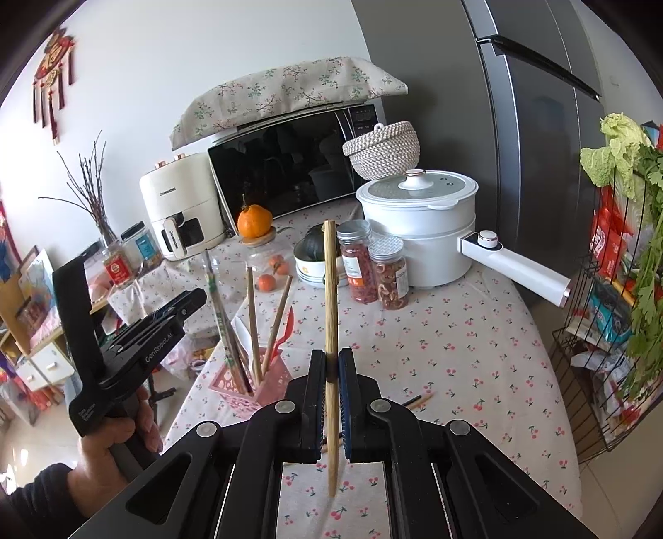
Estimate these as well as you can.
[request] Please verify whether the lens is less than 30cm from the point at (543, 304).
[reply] No
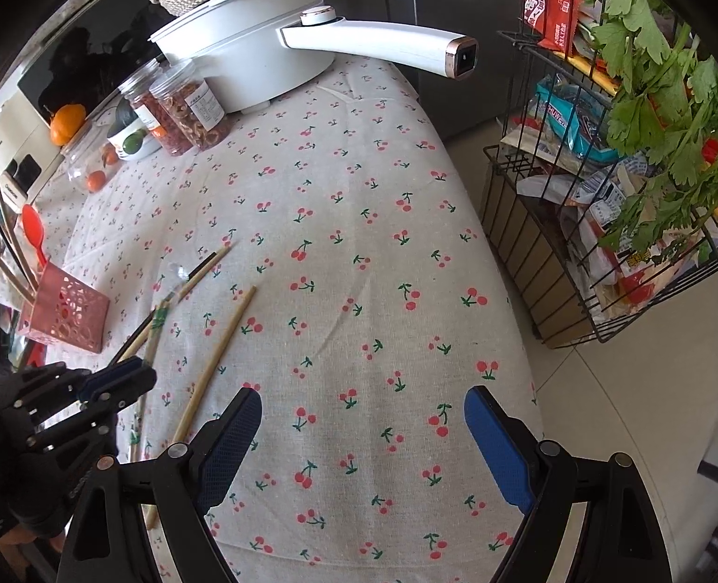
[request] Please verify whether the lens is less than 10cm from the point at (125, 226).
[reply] No
